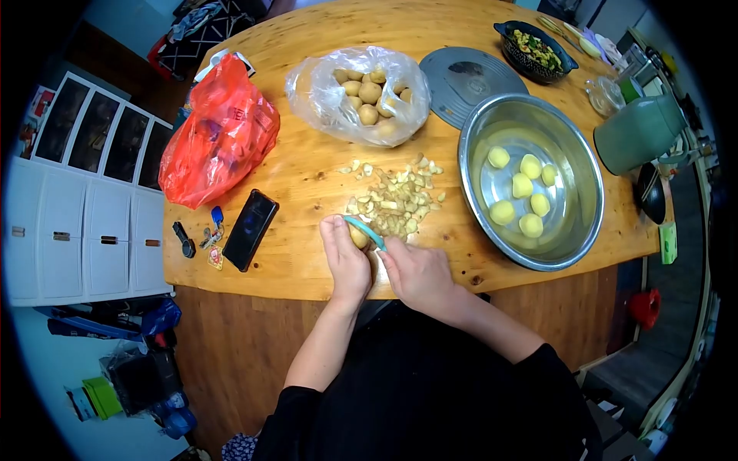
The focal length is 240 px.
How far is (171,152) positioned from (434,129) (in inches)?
21.47

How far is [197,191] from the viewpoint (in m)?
0.397

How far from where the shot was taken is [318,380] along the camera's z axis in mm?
357

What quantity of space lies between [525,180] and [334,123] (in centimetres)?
36.7

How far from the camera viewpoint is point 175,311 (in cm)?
135.1

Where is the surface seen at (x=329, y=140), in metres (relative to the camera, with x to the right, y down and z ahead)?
(-0.077, -0.201, 0.454)

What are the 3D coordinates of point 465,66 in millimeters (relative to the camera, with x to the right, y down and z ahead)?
(235, -412, 418)

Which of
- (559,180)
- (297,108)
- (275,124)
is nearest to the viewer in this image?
(297,108)

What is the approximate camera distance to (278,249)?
1.504 ft

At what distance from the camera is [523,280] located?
14.52 inches

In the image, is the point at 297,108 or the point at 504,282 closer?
the point at 297,108

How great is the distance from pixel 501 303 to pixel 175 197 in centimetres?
142.1

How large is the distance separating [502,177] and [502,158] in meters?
0.037

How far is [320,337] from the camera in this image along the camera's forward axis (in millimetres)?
360

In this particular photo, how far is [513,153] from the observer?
38.1cm

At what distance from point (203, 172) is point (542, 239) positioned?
0.698m

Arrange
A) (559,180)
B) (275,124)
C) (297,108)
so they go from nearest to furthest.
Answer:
(297,108)
(559,180)
(275,124)

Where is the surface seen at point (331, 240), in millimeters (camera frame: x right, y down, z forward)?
(-52, 4, 348)

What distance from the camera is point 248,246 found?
0.467 metres

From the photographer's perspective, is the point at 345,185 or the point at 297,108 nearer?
the point at 297,108

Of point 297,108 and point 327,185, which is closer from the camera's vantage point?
point 297,108

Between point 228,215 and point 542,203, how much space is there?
65.9cm

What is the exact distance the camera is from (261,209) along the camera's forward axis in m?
0.466
